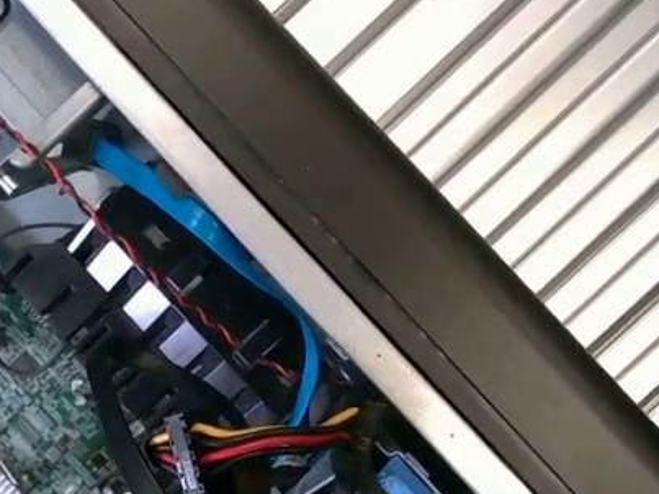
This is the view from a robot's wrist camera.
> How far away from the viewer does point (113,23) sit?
about 169 mm
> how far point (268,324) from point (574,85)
about 231 mm
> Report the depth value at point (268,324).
about 231 mm
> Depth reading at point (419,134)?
about 357 mm
